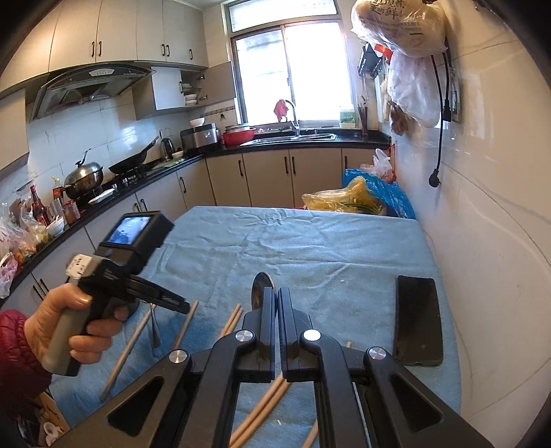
The depth of the black phone @ (418,321) is 233 mm.
In camera coordinates, the surface at (183,323) has a depth of 298 mm.
In this image, the depth of the surface at (286,375) is roughly 68 mm.
By my estimate, the surface at (318,169) is 1398 mm from the camera.
From the viewpoint of this photo, the surface at (331,72) is 1439 mm away.
The photo places the surface at (203,231) at a depth of 548 mm.
The real-world distance between the black phone @ (418,321) and the surface at (240,189) is approximately 1625 mm.
From the lens, the surface at (206,85) is about 1731 mm away.
